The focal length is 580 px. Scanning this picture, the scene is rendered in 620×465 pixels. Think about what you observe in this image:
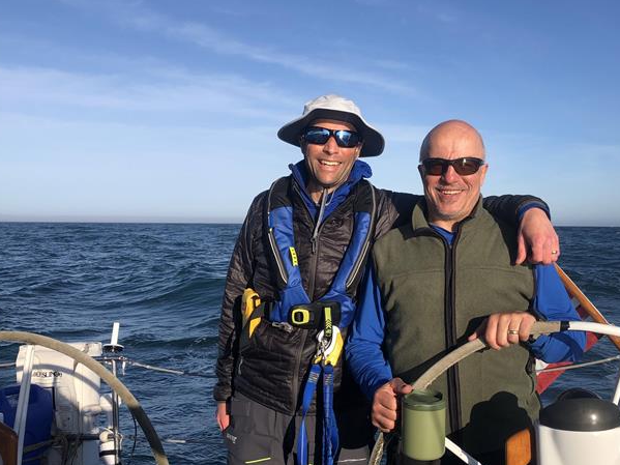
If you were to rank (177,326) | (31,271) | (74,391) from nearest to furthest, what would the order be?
(74,391)
(177,326)
(31,271)

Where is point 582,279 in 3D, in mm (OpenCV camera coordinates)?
(11180, 1918, 22947)

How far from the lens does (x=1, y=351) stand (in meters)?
12.5

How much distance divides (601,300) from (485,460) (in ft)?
58.3

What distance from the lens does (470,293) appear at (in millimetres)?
2764

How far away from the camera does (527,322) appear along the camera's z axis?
2.41 meters

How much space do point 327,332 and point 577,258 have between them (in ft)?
114

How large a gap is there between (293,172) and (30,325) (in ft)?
44.1

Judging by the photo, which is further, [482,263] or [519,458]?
[482,263]

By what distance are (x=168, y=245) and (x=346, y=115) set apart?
4845 cm

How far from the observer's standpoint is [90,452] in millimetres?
4751

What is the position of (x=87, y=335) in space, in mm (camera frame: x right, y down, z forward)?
(-5196, 2400, 13936)

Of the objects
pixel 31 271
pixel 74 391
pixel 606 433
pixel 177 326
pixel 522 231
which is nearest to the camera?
pixel 606 433

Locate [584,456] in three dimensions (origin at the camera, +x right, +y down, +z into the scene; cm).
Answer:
(99, 81, 203)

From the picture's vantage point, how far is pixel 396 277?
294 cm

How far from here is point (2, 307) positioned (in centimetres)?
1735

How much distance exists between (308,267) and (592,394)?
1.56 metres

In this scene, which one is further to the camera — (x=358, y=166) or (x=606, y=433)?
(x=358, y=166)

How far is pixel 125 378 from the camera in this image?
10.3m

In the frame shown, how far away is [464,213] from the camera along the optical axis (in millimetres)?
2923

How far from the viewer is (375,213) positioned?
328cm

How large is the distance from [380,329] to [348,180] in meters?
0.89

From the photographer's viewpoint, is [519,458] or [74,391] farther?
[74,391]
